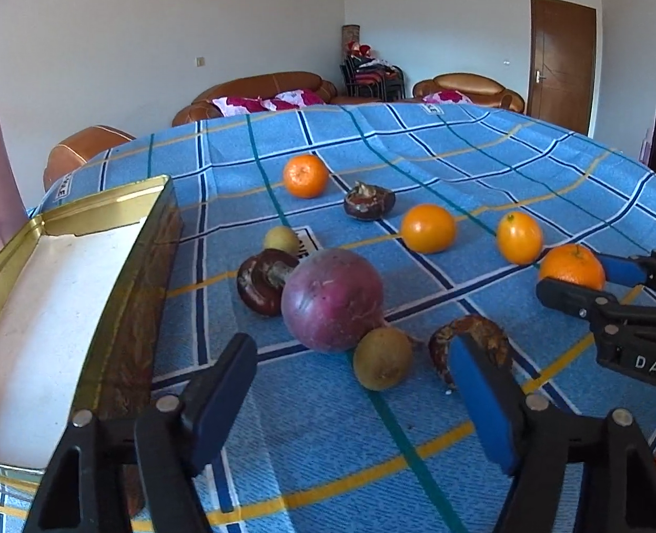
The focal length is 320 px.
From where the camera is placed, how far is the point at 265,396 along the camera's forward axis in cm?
14.2

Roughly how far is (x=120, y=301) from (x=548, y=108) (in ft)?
14.909

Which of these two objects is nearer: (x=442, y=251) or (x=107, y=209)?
(x=442, y=251)

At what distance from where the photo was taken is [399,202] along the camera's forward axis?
30.3 cm

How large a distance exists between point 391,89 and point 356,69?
522 mm

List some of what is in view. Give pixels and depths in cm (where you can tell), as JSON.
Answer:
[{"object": "brown fruit", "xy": [381, 358], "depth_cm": 13.4}, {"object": "tin", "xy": [46, 295]}]

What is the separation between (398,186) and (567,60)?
14.172 feet

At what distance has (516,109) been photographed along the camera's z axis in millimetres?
2913

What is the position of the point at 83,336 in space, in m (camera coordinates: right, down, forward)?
(-0.168, 0.049, 0.169)

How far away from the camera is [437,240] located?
0.704ft

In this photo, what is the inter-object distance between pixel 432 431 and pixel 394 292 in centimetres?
9.6

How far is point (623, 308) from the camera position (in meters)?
0.103

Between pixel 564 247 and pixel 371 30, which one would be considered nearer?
pixel 564 247

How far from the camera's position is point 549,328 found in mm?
156

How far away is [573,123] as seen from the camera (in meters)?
2.905

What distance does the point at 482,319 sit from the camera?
143 millimetres

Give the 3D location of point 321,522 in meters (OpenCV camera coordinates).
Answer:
(-0.005, 0.095, 0.091)
